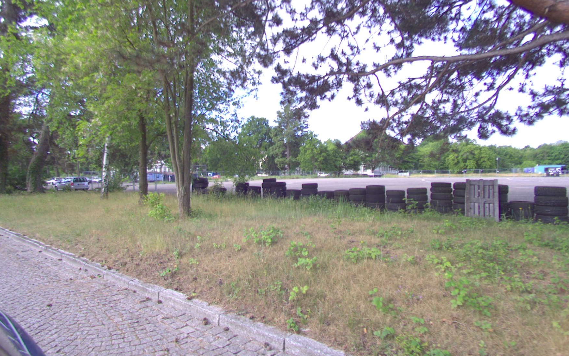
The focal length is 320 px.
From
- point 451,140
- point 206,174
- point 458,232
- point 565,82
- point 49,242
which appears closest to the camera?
point 458,232

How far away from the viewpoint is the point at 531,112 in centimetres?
837

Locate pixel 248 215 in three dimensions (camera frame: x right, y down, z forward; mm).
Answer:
(-1028, 1036, 9119)

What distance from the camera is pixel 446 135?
26.1ft

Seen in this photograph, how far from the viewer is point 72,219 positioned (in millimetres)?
9155

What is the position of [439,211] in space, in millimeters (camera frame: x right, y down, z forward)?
(3863, 813, 8229)

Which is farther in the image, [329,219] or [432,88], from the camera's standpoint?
[329,219]

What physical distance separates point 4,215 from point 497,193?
1583 centimetres

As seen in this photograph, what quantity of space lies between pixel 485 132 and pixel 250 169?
810cm

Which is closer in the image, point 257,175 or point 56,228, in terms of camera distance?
point 56,228

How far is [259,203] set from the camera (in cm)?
1105

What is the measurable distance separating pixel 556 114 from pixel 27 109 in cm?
3661

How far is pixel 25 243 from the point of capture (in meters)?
7.46

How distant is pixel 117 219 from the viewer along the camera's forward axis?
913cm

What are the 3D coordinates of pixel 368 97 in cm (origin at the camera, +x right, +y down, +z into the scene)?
(233, -217, 905)

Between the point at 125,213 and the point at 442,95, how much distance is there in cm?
957

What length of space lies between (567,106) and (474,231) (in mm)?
3835

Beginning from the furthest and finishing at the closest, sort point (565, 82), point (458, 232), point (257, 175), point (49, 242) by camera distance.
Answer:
1. point (257, 175)
2. point (565, 82)
3. point (49, 242)
4. point (458, 232)

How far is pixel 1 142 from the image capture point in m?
19.2

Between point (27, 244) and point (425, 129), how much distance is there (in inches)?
390

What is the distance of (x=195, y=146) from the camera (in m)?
10.7

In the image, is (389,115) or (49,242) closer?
(49,242)

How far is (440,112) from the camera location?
840cm
